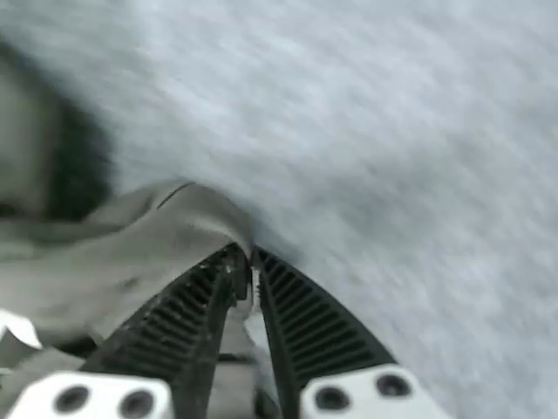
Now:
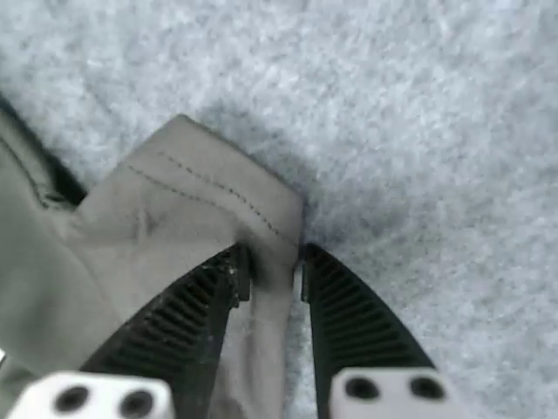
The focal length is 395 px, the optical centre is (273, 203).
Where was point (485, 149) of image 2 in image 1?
[470, 98]
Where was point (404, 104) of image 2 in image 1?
[401, 66]
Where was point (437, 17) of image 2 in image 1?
out of view
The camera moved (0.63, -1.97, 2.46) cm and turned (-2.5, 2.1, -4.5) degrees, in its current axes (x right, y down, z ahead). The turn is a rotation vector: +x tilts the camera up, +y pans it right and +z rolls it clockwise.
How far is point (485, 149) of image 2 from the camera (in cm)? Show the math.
Match in image 1: (470, 98)
Lens distortion: small
Corrected for the turn = (470, 98) rotated by (2.5, -2.1, 4.5) degrees = (463, 97)
Disparity in y = 97 - 149 = -52 px
Pixels from centre = 97 - 203 = -106 px
Depth = (focal length * move down - pixels from centre * move ahead) / disparity = (395 * (-1.97) - (-106) * 2.46) / (-52) = (-778.15 - (-260.76)) / (-52) = -517.39 / (-52) = 9.9 cm
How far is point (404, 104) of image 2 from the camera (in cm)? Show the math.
Match in image 1: (401, 66)
Lens distortion: small
Corrected for the turn = (401, 66) rotated by (2.5, -2.1, 4.5) degrees = (398, 58)
Disparity in y = 58 - 104 = -46 px
Pixels from centre = 58 - 203 = -145 px
Depth = (focal length * move down - pixels from centre * move ahead) / disparity = (395 * (-1.97) - (-145) * 2.46) / (-46) = (-778.15 - (-356.7)) / (-46) = -421.45 / (-46) = 9.2 cm
